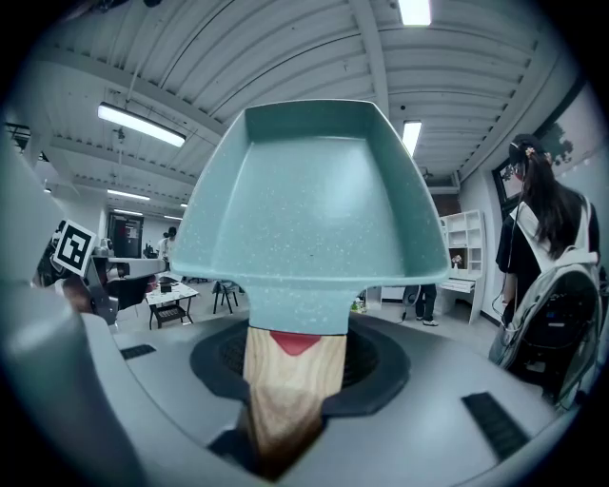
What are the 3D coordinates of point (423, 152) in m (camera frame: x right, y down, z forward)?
(2.169, -1.571, 1.873)

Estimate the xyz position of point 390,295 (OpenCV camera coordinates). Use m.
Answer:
(2.131, 1.320, 3.038)

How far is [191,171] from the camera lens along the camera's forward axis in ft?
8.765

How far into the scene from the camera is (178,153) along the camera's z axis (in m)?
1.978

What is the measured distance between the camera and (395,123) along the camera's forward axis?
4.738ft

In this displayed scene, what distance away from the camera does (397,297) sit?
2960mm

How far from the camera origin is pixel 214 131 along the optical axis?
1494 millimetres

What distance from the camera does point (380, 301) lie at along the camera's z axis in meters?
2.818

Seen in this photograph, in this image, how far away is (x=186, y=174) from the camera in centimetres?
275.8

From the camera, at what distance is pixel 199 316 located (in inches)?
87.21

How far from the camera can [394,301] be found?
2986mm
